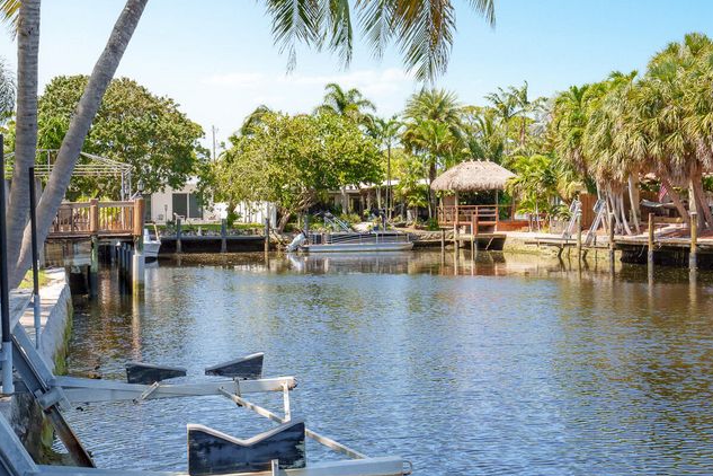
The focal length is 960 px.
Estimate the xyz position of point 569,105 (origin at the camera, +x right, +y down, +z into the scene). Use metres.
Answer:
(11.10, -6.94, 51.01)

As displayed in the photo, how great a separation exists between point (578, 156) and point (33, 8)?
40489 mm

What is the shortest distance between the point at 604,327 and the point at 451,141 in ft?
132

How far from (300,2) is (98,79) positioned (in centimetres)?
321

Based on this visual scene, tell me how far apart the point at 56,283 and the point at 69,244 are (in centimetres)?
1625

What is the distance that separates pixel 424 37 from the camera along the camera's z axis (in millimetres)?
11001

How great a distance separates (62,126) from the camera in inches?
1921

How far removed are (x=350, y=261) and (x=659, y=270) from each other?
13.4m

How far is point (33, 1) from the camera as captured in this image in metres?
8.99

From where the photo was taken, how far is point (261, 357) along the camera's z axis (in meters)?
8.26

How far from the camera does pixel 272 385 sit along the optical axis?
26.1 ft

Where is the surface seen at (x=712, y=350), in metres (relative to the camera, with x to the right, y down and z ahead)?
(6.52, 2.05, 18.17)

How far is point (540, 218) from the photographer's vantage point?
54.2 metres

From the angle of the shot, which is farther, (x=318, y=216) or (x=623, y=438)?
(x=318, y=216)

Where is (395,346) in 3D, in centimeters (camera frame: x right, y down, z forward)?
(76, 211, 1888)

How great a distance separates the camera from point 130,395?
7.60m

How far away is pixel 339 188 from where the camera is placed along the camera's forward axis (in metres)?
54.0

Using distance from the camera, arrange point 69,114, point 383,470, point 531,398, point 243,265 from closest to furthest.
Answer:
point 383,470 < point 531,398 < point 243,265 < point 69,114

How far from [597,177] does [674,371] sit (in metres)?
29.4

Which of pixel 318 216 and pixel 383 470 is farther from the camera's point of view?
pixel 318 216

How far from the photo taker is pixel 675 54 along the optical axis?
54.7 m

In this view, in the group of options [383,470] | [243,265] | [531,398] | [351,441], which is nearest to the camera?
[383,470]

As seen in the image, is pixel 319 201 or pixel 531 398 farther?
pixel 319 201
